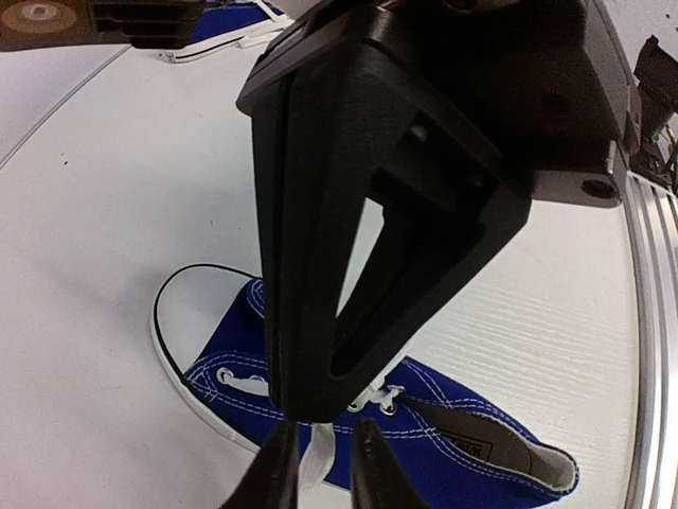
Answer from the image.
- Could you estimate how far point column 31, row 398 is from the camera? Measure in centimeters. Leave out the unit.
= 18.7
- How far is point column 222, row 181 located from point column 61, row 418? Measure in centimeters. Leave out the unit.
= 22.9
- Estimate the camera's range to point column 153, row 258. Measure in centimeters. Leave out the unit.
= 25.5
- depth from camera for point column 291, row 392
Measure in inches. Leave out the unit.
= 3.0
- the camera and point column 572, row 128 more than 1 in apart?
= Yes
